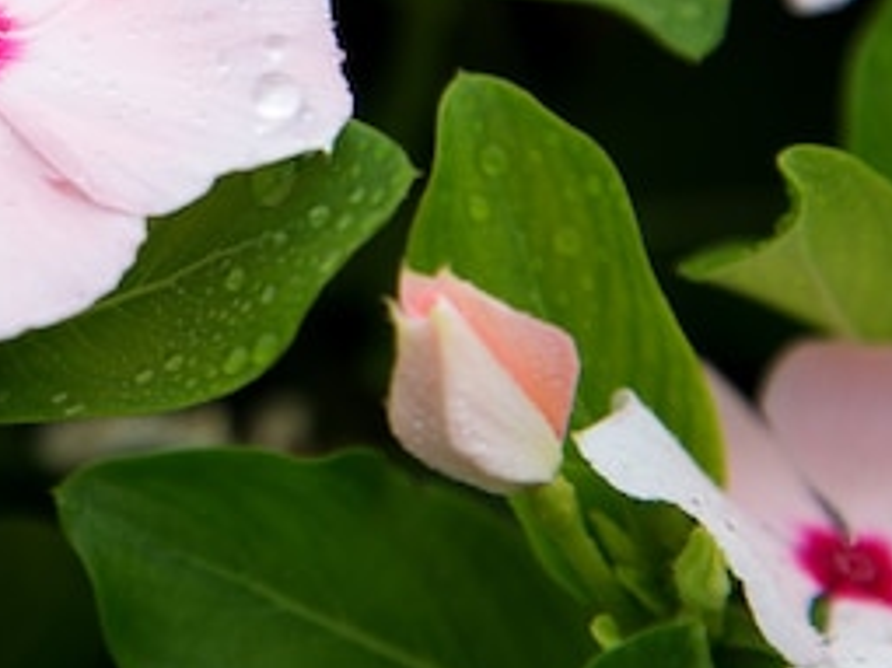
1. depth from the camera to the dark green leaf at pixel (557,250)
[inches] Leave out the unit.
9.2
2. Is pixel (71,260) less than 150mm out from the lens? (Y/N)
N
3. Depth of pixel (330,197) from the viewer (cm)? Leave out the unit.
22.4
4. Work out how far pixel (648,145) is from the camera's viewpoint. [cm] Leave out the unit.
30.5
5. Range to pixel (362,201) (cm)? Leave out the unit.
22.2
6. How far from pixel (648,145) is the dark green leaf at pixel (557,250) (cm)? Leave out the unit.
7.4
